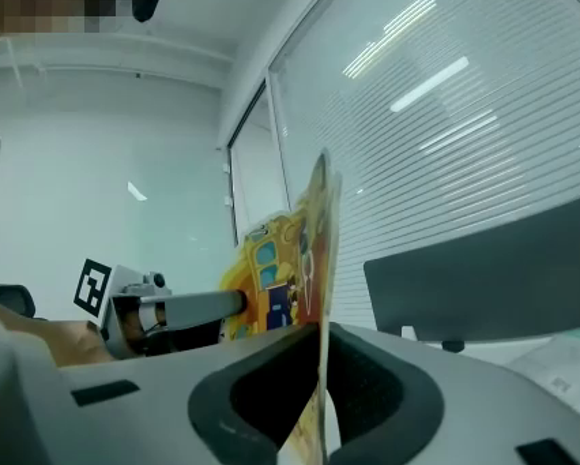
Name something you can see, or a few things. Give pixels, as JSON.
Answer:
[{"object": "thin sheet", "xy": [315, 282]}]

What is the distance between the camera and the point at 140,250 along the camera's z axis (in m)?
1.489

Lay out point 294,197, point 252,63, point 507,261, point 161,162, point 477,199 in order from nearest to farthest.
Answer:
point 507,261 < point 477,199 < point 294,197 < point 252,63 < point 161,162

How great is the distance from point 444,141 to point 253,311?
54.6 cm

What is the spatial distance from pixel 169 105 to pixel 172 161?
75.5 cm

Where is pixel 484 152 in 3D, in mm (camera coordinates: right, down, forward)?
(423, -177, 314)

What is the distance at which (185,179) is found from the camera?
1754mm

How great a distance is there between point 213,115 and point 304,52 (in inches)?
60.73

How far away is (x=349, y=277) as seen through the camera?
26.97 inches

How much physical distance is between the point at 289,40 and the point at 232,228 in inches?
58.68

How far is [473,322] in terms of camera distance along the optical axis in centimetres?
32.6

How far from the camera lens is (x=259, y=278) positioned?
0.206 m

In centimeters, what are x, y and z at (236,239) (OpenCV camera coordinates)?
(-47.4, 6.1, 180.9)

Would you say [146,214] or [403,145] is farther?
[146,214]

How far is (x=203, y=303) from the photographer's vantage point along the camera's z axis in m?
0.189

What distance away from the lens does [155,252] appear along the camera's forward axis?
5.019 ft

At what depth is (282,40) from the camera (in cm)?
100.7

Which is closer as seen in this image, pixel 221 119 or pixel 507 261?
pixel 507 261
